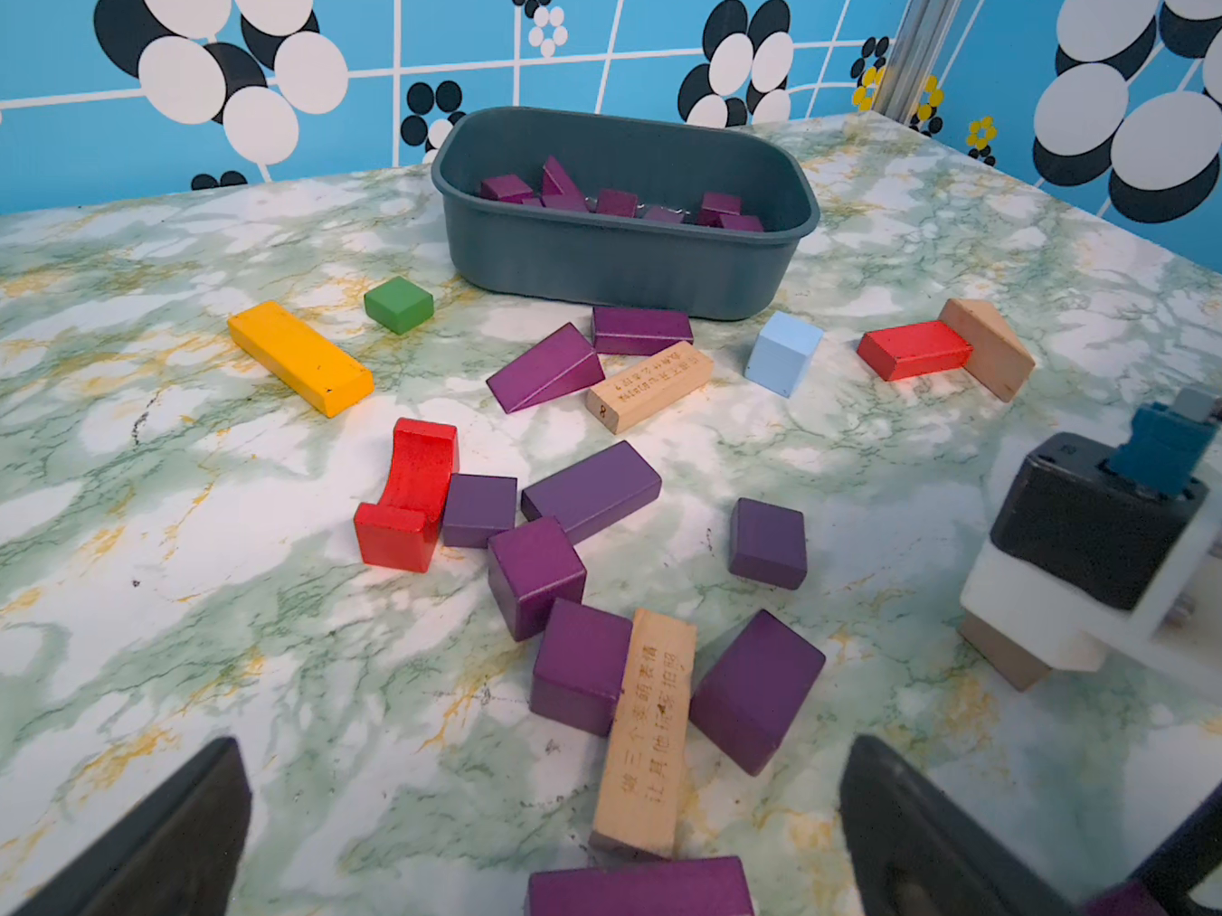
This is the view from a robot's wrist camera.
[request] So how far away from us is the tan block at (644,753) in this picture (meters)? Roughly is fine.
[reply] 0.20 meters.
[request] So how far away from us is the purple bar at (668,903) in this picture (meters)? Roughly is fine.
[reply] 0.16 meters.
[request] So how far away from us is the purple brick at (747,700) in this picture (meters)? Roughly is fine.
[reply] 0.21 meters.
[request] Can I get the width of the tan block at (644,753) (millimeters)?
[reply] 25 millimeters.
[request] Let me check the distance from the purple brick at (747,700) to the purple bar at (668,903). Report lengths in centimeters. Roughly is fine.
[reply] 7 centimeters.
